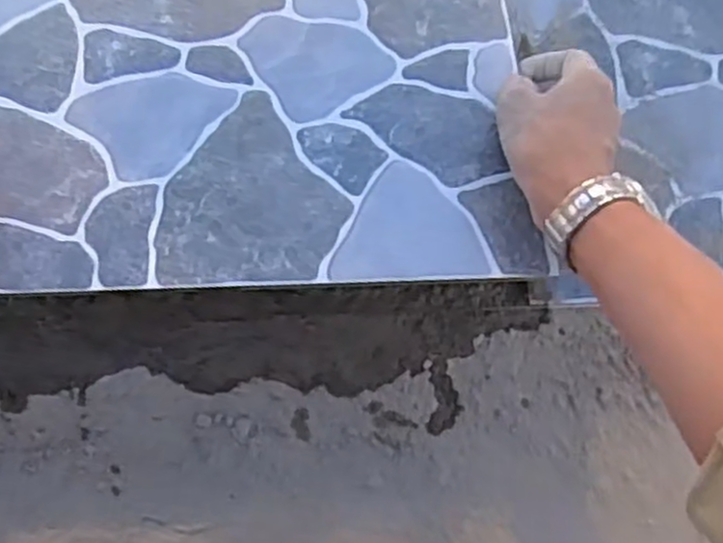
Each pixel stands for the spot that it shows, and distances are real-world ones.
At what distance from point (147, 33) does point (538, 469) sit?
419mm

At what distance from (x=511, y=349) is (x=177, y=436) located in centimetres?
24.2

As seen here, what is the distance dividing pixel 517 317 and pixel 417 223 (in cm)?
11.1

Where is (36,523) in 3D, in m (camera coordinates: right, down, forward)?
(-0.225, 0.174, 0.513)

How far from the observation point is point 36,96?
1.658 feet

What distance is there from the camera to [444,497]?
54.6cm

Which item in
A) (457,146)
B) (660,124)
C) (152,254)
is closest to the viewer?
(152,254)

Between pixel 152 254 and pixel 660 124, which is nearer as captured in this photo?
pixel 152 254

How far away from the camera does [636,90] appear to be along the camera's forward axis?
23.49 inches

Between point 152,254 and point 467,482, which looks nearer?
point 152,254

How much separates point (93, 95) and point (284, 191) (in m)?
0.155

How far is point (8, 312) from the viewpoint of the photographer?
51.8cm

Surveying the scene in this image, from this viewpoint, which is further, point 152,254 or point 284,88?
point 284,88

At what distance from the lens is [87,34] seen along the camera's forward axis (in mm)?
527

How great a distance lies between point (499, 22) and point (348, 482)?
348 millimetres

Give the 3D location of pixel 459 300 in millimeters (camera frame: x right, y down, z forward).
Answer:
(69, 20, 555)

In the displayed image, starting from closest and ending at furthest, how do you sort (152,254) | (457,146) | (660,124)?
(152,254), (457,146), (660,124)

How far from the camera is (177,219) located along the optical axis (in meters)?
0.482

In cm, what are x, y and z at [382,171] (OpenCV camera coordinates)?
(1.3, -6.7, 50.8)

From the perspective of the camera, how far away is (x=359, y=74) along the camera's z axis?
53.5 centimetres

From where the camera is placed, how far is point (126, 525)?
52.1 centimetres

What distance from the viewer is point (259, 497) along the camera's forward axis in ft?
1.744

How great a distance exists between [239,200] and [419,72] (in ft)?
0.530
